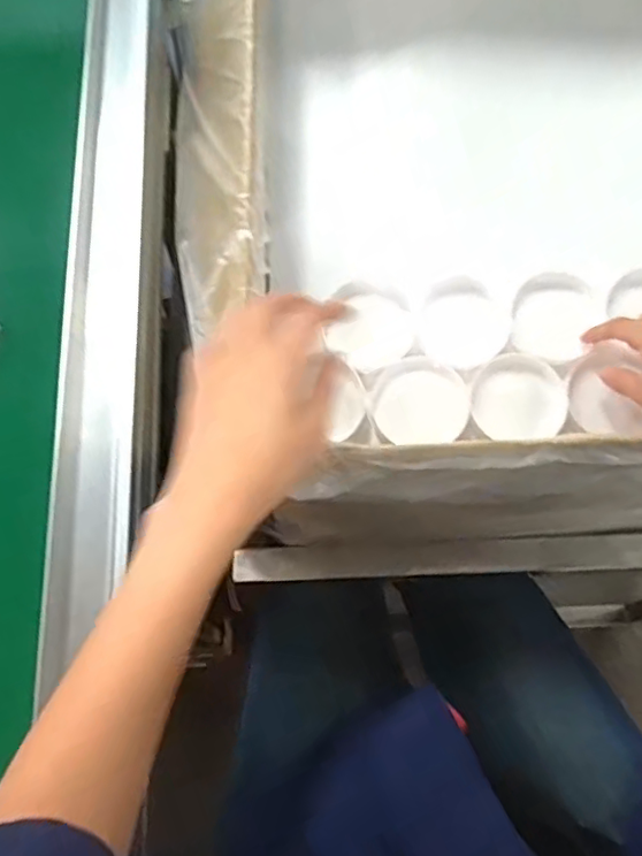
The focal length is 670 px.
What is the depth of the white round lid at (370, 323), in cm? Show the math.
Opposite edges: (367, 285), (367, 374)
Actual size ≈ 7.5 cm
Size in pixels = 374 - 285 = 89 px
Depth = focal length * actual size / size in pixels = 670 * 7.5 / 89 = 56.5 cm
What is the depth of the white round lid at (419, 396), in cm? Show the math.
Opposite edges: (370, 400), (469, 400)
Actual size ≈ 8.0 cm
Size in pixels = 469 - 370 = 99 px
Depth = focal length * actual size / size in pixels = 670 * 8.0 / 99 = 54.1 cm
